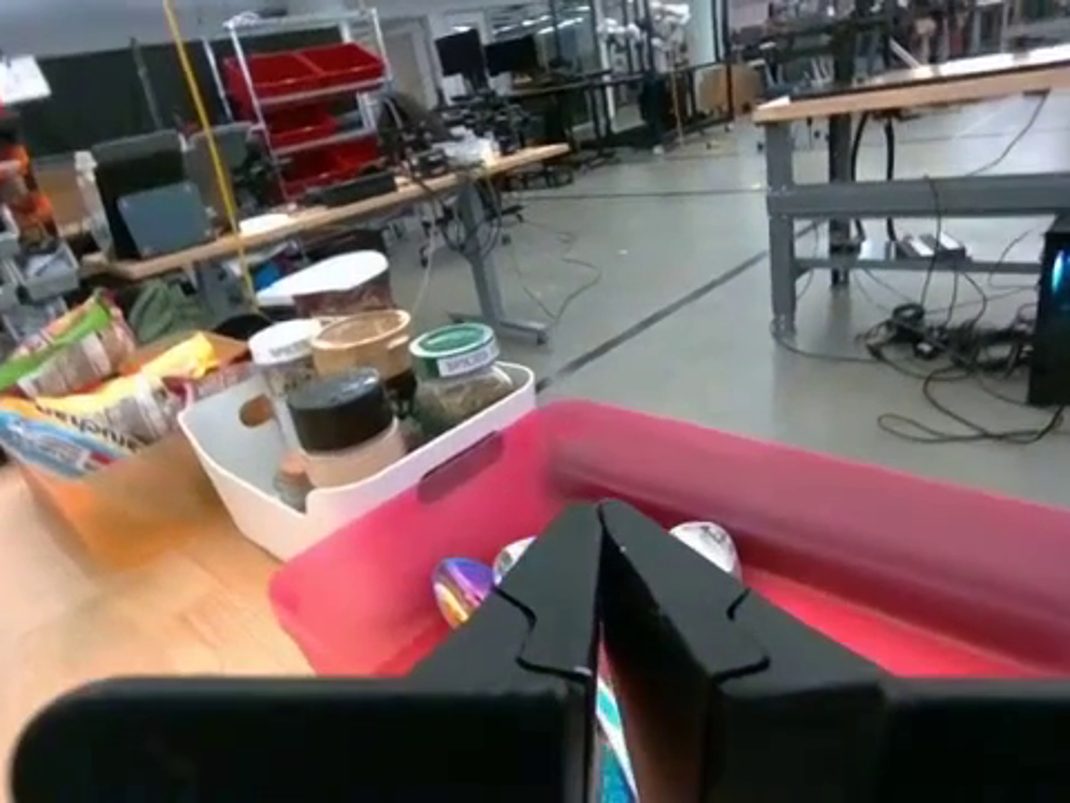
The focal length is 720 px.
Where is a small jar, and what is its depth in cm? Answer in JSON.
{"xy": [462, 382], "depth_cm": 35.9}
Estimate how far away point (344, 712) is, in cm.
3.5
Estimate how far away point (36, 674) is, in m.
0.37
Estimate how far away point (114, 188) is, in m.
2.14
